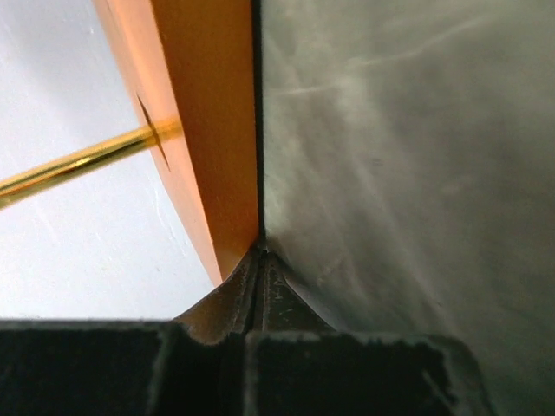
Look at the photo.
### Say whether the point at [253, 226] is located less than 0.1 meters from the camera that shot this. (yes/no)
No.

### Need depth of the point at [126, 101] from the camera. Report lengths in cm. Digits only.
40.1

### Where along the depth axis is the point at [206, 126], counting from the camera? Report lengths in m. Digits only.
0.088

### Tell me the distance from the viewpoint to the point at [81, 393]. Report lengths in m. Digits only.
0.030

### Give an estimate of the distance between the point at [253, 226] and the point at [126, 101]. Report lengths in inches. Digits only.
13.0

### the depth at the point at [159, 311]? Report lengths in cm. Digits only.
48.9

